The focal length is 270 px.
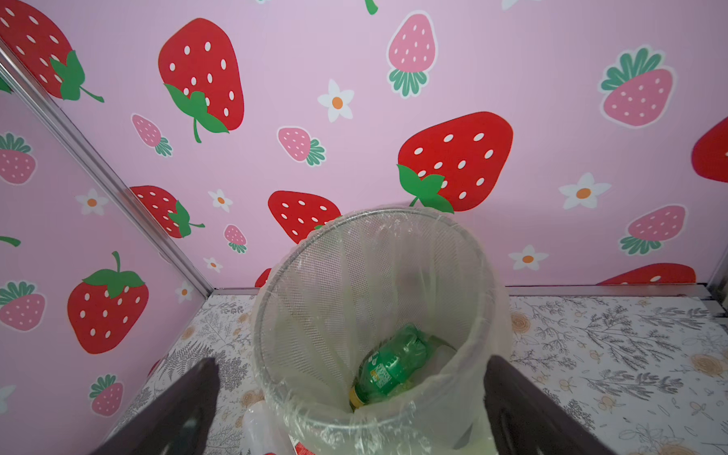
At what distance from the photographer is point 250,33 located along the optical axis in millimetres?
410

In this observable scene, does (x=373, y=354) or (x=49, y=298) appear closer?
(x=373, y=354)

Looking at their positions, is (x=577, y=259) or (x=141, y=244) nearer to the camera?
(x=577, y=259)

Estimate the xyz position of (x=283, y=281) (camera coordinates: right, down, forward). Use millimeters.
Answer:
(-110, 67, 365)

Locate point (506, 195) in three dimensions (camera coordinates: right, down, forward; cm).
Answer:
(24.3, -5.1, 47.8)

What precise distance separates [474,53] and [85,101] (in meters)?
0.78

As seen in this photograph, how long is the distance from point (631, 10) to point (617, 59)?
0.152 feet

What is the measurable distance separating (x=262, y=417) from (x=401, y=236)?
374 millimetres

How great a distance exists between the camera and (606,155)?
40.5 cm

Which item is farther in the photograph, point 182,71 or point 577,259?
point 577,259

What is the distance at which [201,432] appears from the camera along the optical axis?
84 mm

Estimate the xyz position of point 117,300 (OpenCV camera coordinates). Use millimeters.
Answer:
(-637, 175, 681)

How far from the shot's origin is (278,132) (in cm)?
50.6

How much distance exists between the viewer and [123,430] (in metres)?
0.06

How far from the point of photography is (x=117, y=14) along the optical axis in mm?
433

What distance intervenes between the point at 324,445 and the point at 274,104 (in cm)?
46.4

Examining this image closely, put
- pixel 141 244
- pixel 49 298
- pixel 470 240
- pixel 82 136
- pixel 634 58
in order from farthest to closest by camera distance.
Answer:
1. pixel 141 244
2. pixel 82 136
3. pixel 49 298
4. pixel 634 58
5. pixel 470 240

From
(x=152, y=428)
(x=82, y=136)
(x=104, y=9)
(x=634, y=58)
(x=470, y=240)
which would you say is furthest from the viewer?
(x=82, y=136)

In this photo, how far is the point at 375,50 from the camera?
1.268ft

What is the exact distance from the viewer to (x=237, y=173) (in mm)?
590

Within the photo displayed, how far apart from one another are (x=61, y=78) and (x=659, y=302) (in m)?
1.19

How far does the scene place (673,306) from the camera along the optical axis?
0.46 metres

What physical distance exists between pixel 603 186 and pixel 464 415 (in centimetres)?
41.2
